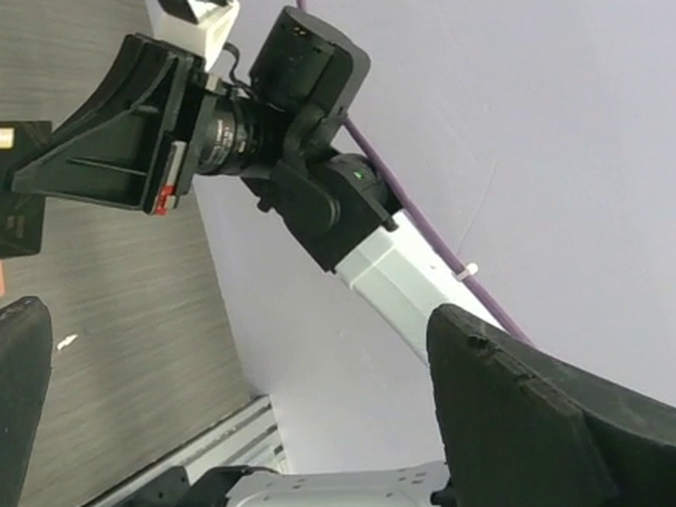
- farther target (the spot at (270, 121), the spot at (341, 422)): The spot at (341, 422).
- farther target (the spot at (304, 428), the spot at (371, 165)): The spot at (304, 428).
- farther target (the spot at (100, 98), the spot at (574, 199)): The spot at (574, 199).
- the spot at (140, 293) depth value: 29.3 inches.
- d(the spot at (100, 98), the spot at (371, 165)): 7.8 inches.
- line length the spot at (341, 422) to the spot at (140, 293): 12.7 inches.
